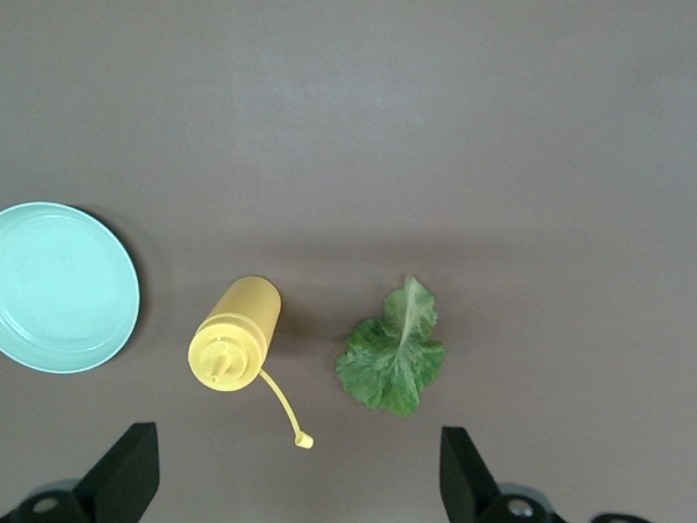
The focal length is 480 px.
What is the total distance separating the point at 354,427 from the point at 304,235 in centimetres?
24.7

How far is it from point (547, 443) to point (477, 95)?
428 millimetres

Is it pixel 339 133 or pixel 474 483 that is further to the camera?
pixel 339 133

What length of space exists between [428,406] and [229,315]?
0.301 metres

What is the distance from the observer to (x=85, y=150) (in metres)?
0.521

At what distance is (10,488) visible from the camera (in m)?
0.608

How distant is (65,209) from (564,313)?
1.888 ft

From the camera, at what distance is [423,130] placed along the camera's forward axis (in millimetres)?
521

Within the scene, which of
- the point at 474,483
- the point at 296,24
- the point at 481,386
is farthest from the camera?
the point at 481,386

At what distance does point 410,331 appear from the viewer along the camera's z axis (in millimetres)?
548

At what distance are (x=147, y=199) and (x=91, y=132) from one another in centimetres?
9.3

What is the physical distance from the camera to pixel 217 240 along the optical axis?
544mm

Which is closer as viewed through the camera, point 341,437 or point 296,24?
point 296,24

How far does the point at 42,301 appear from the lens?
549 mm

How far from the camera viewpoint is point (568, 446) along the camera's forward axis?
60.4cm

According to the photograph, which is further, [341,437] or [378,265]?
[341,437]

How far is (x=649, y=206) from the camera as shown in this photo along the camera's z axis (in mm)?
542

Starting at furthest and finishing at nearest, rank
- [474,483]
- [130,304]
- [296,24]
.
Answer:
1. [130,304]
2. [296,24]
3. [474,483]

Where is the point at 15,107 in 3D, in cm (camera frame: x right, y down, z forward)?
(-36.3, -16.8, 51.1)

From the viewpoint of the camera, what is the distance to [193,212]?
0.537 m

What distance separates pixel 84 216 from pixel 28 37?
0.640 feet

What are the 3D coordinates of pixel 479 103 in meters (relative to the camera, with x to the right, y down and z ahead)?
(0.140, -0.168, 0.517)

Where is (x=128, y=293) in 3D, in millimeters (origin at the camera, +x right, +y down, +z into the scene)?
(-251, 36, 542)
